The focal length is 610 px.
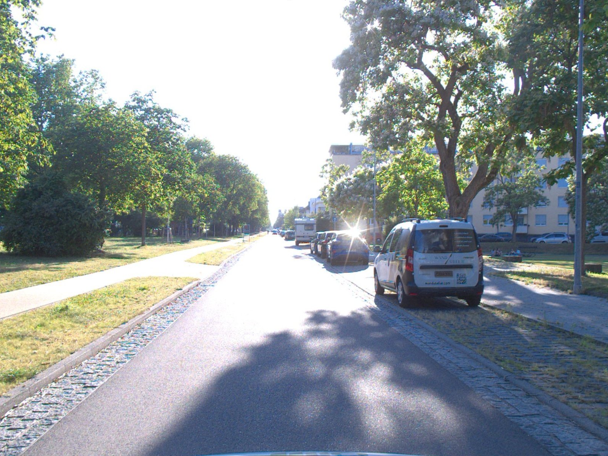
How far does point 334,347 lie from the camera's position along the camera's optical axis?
26.8ft

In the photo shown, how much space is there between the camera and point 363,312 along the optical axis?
12172 mm

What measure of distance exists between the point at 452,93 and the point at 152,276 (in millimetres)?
16146

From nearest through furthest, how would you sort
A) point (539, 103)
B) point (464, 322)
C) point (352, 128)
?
point (464, 322)
point (539, 103)
point (352, 128)

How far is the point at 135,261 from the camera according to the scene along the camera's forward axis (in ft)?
88.8

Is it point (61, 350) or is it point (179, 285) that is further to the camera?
point (179, 285)

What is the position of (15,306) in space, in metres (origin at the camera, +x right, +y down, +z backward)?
(-5.28, 1.36, -11.10)

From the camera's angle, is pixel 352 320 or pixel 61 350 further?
pixel 352 320

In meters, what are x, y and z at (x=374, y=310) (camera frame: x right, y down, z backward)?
(1.41, 1.58, -12.42)

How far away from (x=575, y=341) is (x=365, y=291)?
8.31 metres

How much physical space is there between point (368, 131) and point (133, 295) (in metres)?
19.1

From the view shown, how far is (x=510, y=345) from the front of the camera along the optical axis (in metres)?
8.56

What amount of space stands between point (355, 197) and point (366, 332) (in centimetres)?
3688

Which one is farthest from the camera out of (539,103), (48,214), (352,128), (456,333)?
(352,128)

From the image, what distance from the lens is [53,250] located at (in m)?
25.0

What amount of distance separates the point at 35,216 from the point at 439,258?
1891 centimetres

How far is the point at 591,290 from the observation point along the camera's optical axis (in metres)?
14.3

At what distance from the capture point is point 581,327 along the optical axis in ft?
31.8

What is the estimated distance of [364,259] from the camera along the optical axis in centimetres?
2856

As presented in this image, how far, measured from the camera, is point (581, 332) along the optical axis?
9.19 metres

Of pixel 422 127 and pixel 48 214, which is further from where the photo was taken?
pixel 422 127

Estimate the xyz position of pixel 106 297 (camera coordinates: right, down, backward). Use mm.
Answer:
(-4209, 1416, -12994)

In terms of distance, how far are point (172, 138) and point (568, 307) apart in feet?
100.0
